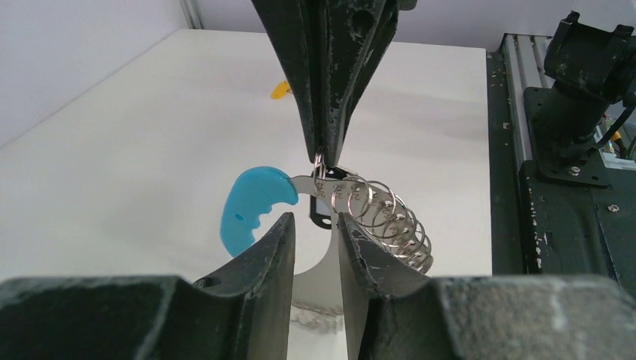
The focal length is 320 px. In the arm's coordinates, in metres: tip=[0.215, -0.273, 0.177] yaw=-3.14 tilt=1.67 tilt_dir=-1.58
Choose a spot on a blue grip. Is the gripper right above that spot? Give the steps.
Blue grip: at (263, 187)
Going straight down, the gripper lands at: (335, 346)
Error right in the picture ≈ -0.029 m
Error up in the picture ≈ 0.028 m
Picture right, in the arm's axes = (cos(yaw), sin(yaw)) = (cos(-3.14), sin(-3.14)) = (-1.000, -0.002)
Picture up, in the arm's axes = (-sin(yaw), cos(yaw)) = (0.002, -1.000)
Move = error right · picture right + error up · picture up = -0.029 · (-1.000, -0.002) + 0.028 · (0.002, -1.000) = (0.029, -0.028) m
Target = tip + move = (0.215, -0.273) + (0.029, -0.028) = (0.244, -0.301) m
Length of the move = √(0.029² + (-0.028)²) = 0.040 m
Lined up (within 0.02 m)? 0.040 ≥ 0.02, so no
